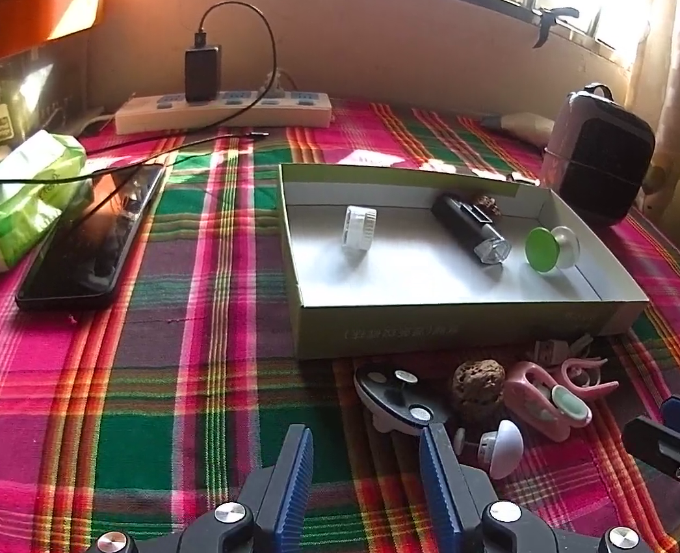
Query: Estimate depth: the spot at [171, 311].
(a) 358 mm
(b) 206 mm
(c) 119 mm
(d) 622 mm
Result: (b)
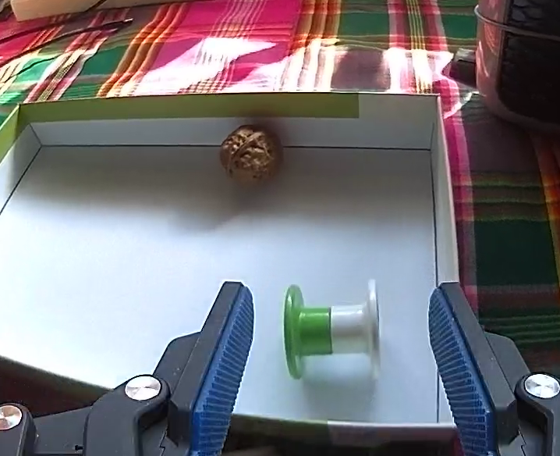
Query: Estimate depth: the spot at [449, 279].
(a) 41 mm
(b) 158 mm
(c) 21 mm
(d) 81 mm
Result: (b)
